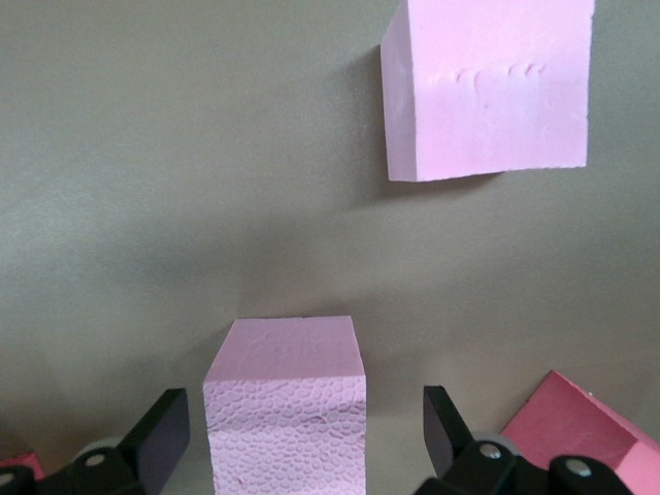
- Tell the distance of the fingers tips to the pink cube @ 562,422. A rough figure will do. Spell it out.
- thirteen centimetres
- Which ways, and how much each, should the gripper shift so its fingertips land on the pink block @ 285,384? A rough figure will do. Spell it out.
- one centimetre to the left, then one centimetre up, then two centimetres back
